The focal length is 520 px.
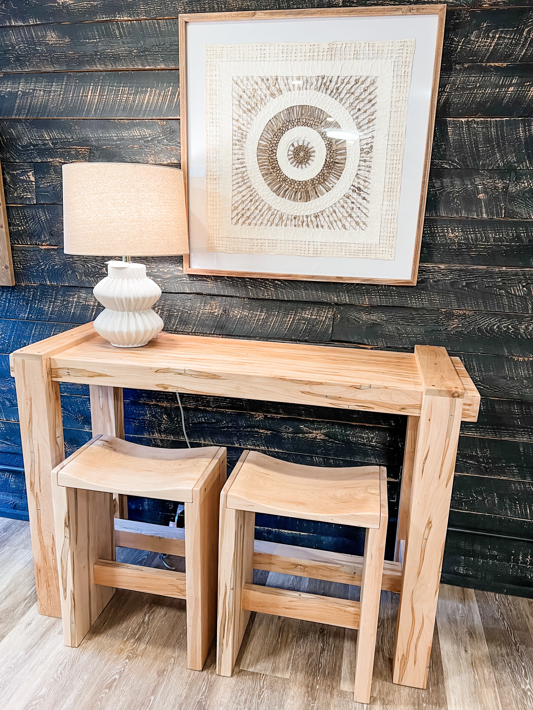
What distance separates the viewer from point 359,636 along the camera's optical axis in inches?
56.6

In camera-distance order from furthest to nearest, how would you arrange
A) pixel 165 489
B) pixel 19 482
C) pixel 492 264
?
1. pixel 19 482
2. pixel 492 264
3. pixel 165 489

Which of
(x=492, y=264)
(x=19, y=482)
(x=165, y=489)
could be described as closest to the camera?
(x=165, y=489)

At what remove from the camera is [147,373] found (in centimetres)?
150

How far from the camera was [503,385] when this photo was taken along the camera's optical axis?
5.80 ft

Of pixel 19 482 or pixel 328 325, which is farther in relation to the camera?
pixel 19 482

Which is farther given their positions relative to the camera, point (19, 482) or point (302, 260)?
point (19, 482)

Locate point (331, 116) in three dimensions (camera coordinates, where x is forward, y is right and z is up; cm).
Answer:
(165, 21, 77)

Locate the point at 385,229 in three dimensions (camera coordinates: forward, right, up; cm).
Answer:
(171, 39, 42)

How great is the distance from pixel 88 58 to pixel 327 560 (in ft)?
6.31

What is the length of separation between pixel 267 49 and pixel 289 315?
862 mm

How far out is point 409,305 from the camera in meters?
1.77

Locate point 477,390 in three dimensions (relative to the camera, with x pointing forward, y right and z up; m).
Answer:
(1.55, 0.63, -0.11)

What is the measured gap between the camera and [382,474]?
157 cm

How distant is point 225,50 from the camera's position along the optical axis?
167 cm

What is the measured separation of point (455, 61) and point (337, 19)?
1.25ft

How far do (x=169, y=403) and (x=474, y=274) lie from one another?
1208 millimetres

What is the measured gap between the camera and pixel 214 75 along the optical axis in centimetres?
170

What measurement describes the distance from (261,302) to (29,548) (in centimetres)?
136

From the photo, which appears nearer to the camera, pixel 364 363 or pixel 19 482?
pixel 364 363

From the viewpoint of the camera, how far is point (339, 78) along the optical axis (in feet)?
5.31

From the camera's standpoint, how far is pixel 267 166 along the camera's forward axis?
173 centimetres

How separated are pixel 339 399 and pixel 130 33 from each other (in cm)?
142
